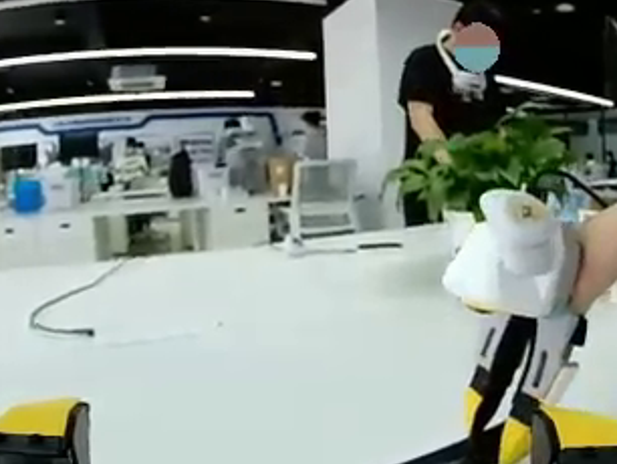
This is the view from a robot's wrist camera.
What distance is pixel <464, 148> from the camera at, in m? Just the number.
0.74
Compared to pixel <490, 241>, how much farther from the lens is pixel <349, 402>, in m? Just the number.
0.16
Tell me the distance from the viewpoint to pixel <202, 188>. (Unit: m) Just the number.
3.44
